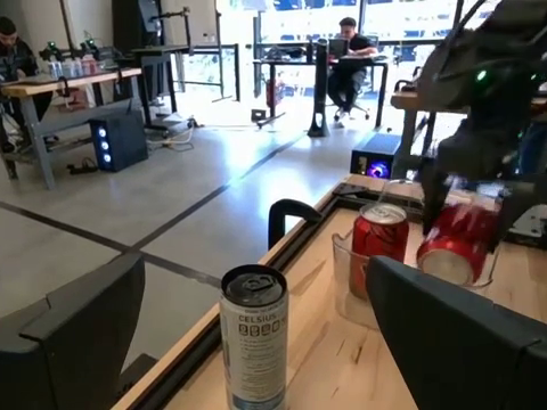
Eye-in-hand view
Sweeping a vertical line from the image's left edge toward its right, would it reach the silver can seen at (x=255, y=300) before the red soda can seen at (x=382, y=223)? Yes.
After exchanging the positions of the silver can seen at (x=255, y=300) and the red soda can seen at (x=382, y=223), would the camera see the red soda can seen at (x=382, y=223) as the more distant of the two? No.
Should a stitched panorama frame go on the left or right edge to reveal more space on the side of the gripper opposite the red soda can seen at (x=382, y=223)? Left.
